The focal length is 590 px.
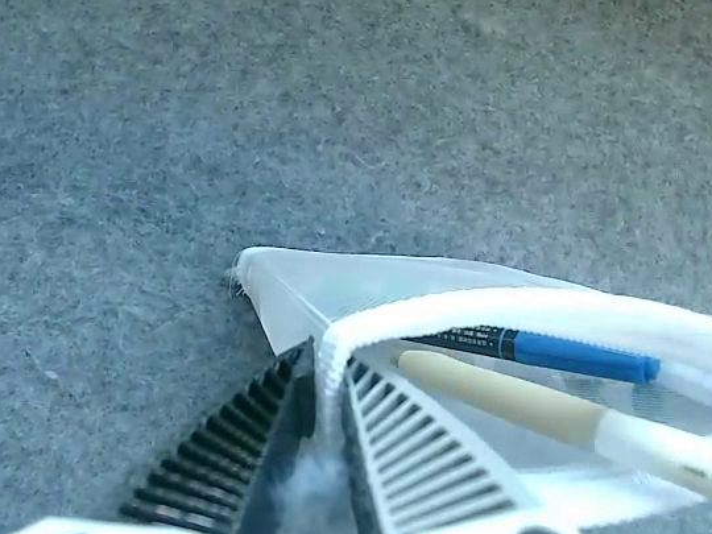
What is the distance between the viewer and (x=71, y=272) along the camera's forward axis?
29.2 centimetres

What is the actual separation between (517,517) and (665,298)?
12.97 inches

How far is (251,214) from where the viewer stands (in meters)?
0.32

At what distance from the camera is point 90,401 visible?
281 mm

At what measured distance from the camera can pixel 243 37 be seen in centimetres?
34.1

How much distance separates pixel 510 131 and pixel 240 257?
182 millimetres

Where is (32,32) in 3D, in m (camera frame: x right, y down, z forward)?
(-0.172, -0.125, 0.314)

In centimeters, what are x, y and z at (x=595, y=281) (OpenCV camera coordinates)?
(14.0, 0.9, 35.6)

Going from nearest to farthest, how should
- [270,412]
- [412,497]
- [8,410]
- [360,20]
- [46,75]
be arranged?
[412,497] → [270,412] → [8,410] → [46,75] → [360,20]

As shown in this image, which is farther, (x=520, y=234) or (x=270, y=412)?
(x=520, y=234)

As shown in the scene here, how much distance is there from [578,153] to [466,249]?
0.10 metres

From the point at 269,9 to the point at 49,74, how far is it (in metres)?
0.13

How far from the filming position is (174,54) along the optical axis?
32.9cm

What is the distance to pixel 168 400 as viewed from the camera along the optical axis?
0.29 meters

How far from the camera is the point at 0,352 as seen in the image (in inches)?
10.91

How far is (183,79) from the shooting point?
0.33 meters

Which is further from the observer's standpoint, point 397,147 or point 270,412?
point 397,147
